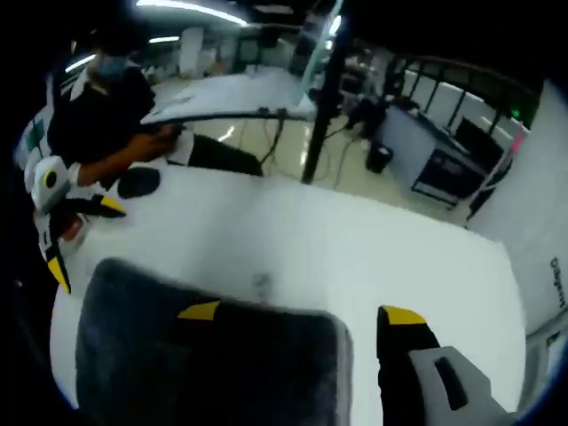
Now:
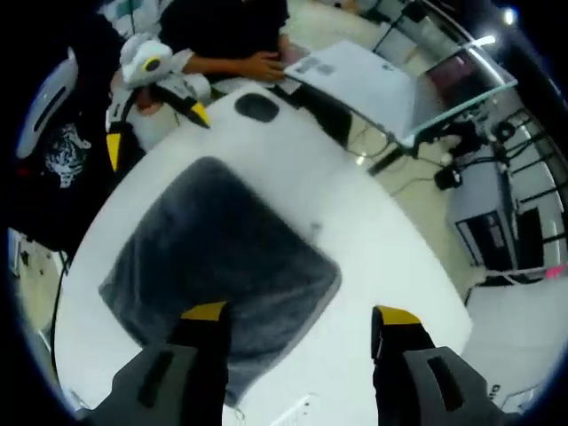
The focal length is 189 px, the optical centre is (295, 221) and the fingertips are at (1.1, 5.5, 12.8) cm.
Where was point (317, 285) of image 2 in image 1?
[318, 358]
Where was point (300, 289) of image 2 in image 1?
[298, 379]
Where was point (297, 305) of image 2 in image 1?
[312, 398]
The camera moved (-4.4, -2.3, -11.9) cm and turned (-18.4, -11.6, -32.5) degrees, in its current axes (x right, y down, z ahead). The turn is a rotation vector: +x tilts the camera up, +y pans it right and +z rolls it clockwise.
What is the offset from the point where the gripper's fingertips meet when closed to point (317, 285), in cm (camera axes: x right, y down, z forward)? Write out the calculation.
In image 1: (318, 358)
Lens distortion: too large to triangulate
Estimated depth ≈ 31.2 cm
Right of the camera ≈ 3.7 cm
Down from the camera ≈ 11.1 cm
Offset = (right, down, depth) - fingertips = (3.7, 11.1, 31.2) - (1.1, 5.5, 12.8) = (2.6, 5.6, 18.4) cm
Is that point where the fingertips would close? no
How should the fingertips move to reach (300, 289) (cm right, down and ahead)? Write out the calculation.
In image 1: (298, 379)
Lens distortion: too large to triangulate
Estimated depth ≈ 30.3 cm
Right of the camera ≈ 0.8 cm
Down from the camera ≈ 11.5 cm
Offset = (right, down, depth) - fingertips = (0.8, 11.5, 30.3) - (1.1, 5.5, 12.8) = (-0.3, 6.0, 17.5) cm
Is that point where the fingertips would close? no
